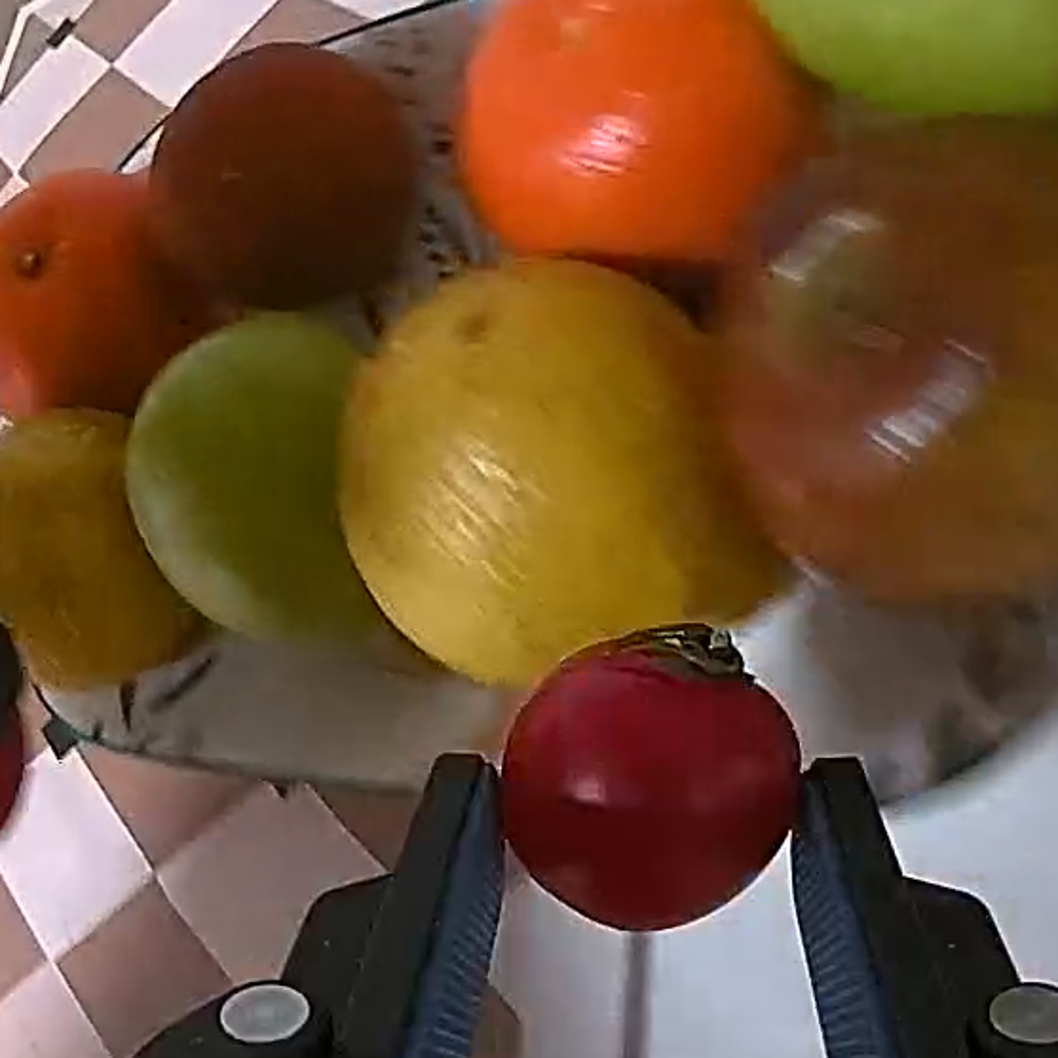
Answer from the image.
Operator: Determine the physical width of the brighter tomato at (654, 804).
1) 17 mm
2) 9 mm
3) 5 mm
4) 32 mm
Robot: 4
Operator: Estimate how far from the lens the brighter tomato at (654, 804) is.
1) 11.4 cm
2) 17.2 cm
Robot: 1
